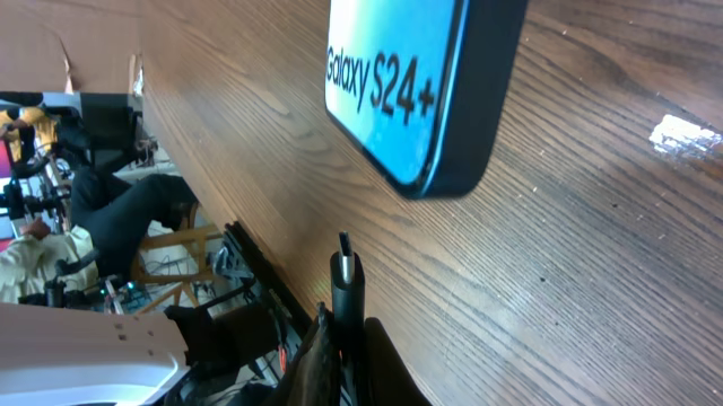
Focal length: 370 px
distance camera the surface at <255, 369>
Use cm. About 41.5 centimetres from the camera.
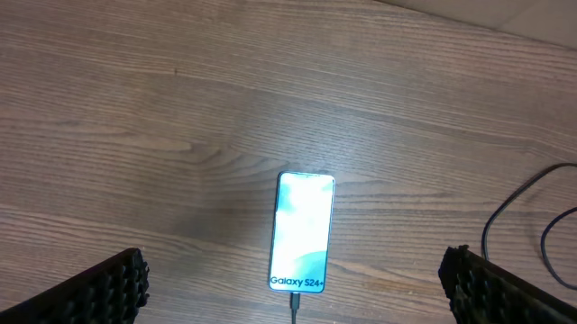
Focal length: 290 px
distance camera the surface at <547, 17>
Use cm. About 39.3 centimetres from the camera.
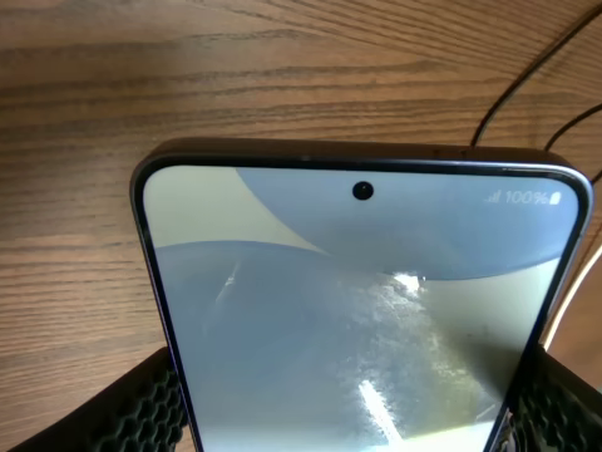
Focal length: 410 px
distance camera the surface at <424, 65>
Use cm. About 26.2 centimetres from the camera.
